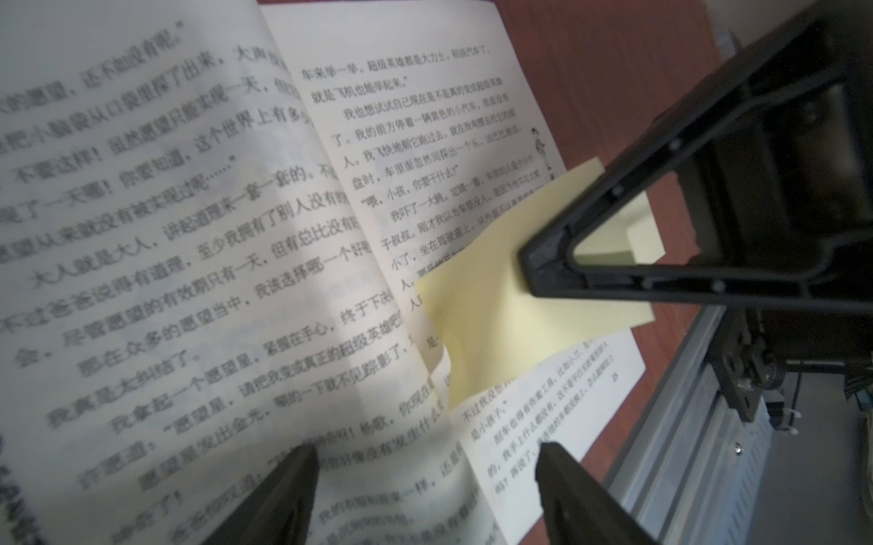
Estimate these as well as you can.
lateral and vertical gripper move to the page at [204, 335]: left: 2.6 inches, up: 1.3 inches
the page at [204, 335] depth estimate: 3.5 inches
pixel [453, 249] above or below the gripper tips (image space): above
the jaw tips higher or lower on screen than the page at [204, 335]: lower
